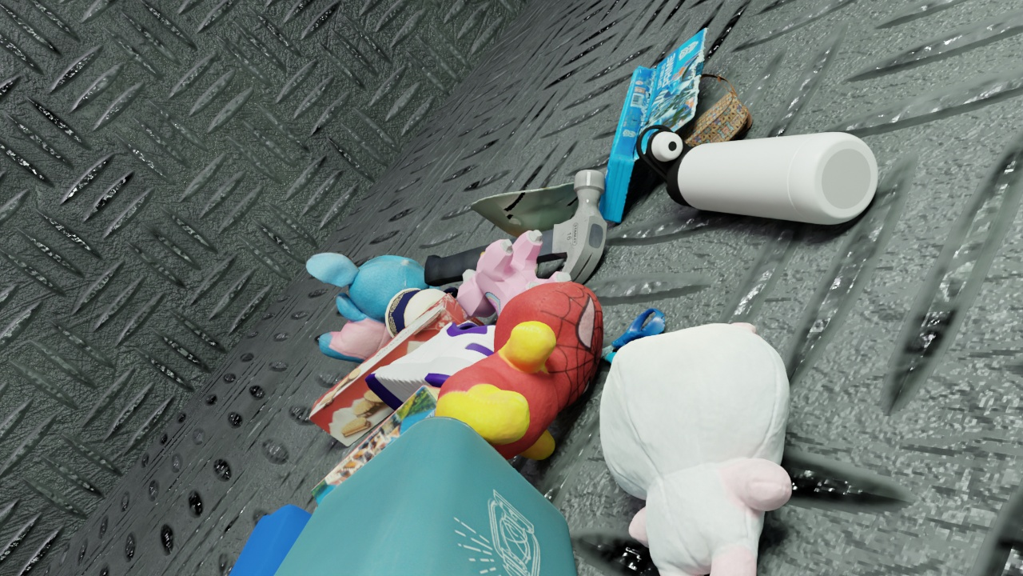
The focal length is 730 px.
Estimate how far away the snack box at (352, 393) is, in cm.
97.5
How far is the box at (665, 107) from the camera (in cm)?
89.8
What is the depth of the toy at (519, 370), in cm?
61.5
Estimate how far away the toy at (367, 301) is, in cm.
110.1
